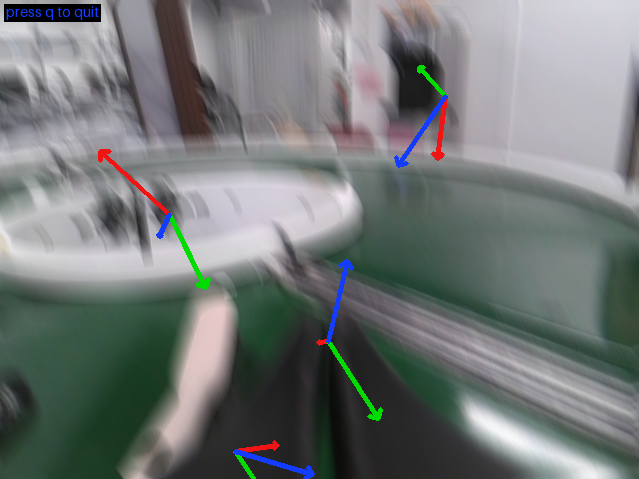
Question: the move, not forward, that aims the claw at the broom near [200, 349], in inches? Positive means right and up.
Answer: (-4, -6)

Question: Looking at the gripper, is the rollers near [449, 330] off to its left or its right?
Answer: right

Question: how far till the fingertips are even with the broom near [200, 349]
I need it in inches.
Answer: 9

